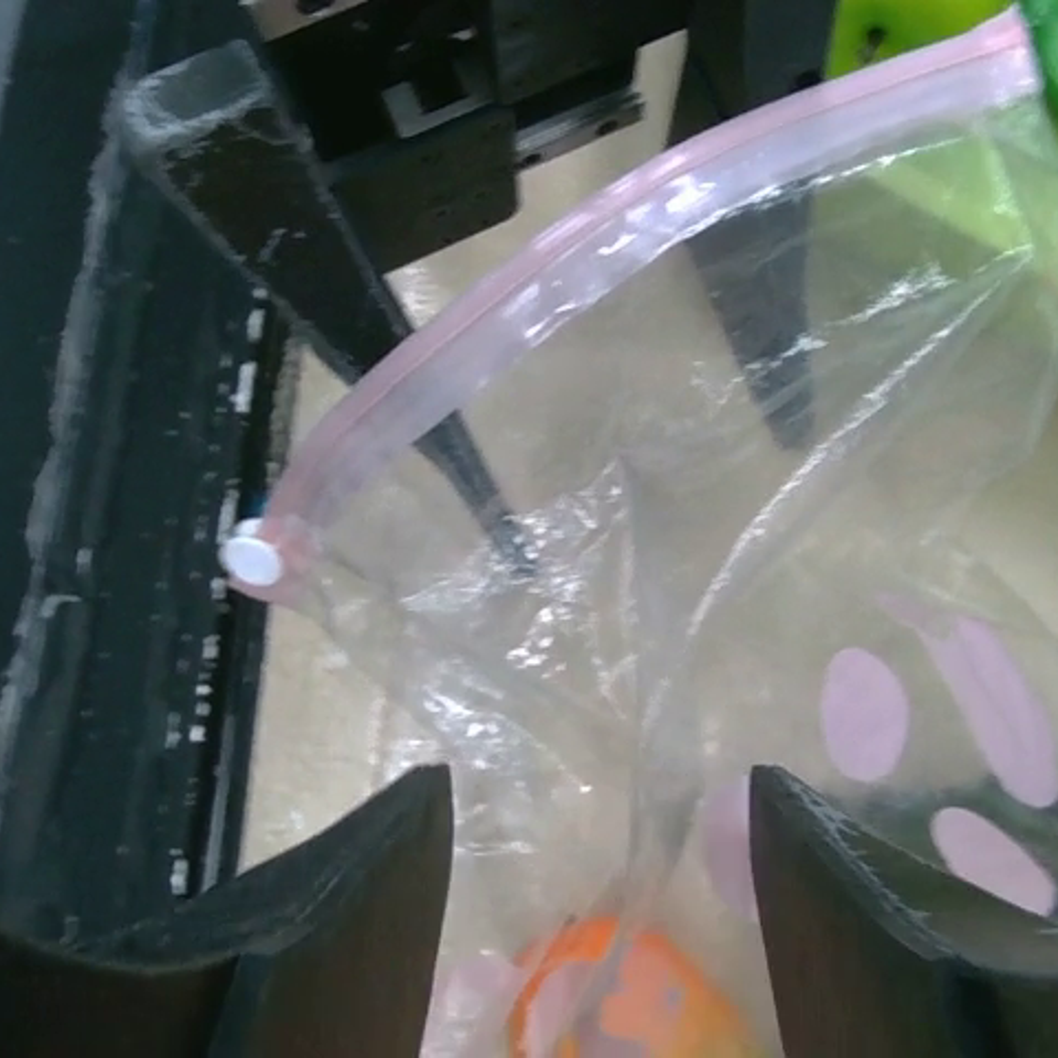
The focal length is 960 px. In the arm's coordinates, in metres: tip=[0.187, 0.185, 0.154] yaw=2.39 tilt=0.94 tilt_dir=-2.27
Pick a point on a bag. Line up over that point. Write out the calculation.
Bag: pixel (873, 684)
Going straight down, the gripper lands at: (637, 757)
Gap right in the image ~ 0.071 m
Gap up in the image ~ 0.020 m
Image right, in the arm's axes = (cos(yaw), sin(yaw)) = (cos(2.39), sin(2.39)) = (-0.731, 0.683)
Image up, in the arm's axes = (-sin(yaw), cos(yaw)) = (-0.683, -0.731)
Move = gap right * image right + gap up * image up = 0.071 * (-0.731, 0.683) + 0.020 * (-0.683, -0.731) = (-0.066, 0.034) m
New position = tip + move = (0.187, 0.185) + (-0.066, 0.034) = (0.121, 0.219) m
Length of the move = sqrt((-0.066)**2 + 0.034**2) = 0.074 m
Lined up before moving (within 0.02 m)? 0.074 >= 0.02, so no
